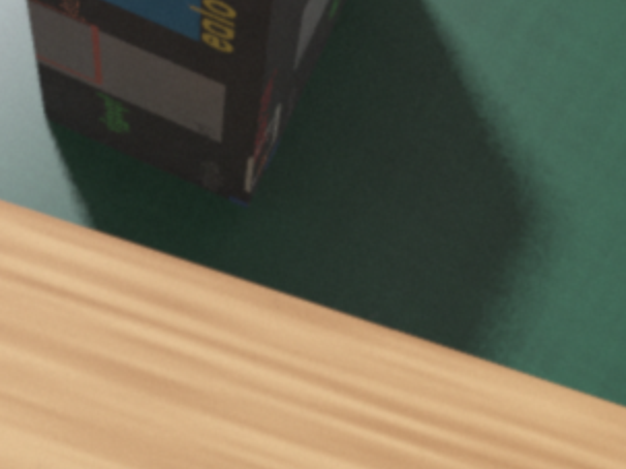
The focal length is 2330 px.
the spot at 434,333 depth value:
63.9 centimetres
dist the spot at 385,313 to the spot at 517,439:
36.6 centimetres
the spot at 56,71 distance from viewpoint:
60.3 centimetres
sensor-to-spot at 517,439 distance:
27.4 centimetres
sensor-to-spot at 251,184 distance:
62.5 centimetres
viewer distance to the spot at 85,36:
56.7 centimetres
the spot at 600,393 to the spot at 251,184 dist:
11.0 centimetres
